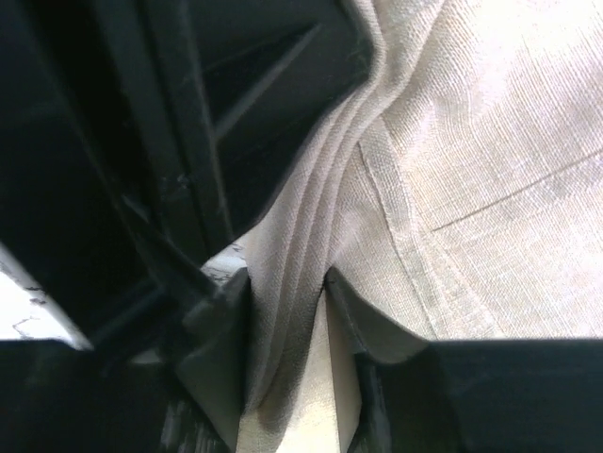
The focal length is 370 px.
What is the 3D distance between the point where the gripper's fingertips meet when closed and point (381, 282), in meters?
0.04

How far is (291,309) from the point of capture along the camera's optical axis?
0.14 metres

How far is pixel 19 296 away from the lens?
17.8cm

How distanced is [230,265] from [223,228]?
3.87 inches

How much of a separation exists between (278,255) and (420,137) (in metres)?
0.06

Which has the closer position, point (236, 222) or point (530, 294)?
point (236, 222)

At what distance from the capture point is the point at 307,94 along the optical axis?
86mm

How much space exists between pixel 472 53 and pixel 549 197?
0.06 m

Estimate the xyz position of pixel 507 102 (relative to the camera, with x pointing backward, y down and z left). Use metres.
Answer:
(-0.123, -0.042, -0.068)

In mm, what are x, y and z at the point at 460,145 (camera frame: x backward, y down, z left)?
(-128, -29, -54)

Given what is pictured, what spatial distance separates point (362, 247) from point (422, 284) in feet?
0.10

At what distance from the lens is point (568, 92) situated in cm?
12.0

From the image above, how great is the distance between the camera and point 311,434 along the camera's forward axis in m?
0.17

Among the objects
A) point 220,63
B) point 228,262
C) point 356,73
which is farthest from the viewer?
point 228,262

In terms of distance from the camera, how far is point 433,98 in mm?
122

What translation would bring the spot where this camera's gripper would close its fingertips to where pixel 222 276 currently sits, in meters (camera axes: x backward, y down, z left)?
(-0.010, 0.001, 0.029)

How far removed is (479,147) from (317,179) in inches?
2.27

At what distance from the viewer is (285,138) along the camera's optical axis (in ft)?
0.28

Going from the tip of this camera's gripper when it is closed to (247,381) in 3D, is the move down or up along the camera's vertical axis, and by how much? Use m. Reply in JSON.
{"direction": "down", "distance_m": 0.034}

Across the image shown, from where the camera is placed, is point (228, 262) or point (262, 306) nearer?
point (262, 306)

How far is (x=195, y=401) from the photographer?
0.234 feet

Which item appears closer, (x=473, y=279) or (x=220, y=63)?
(x=220, y=63)

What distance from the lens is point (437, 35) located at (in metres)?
0.11

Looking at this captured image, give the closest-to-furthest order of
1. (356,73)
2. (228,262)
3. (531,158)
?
(356,73), (531,158), (228,262)

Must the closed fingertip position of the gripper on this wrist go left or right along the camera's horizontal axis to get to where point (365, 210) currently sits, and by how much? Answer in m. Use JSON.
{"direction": "right", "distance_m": 0.029}

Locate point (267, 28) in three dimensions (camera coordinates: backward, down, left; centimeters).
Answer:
(-6.8, -3.7, 0.7)

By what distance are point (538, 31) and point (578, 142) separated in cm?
4.0
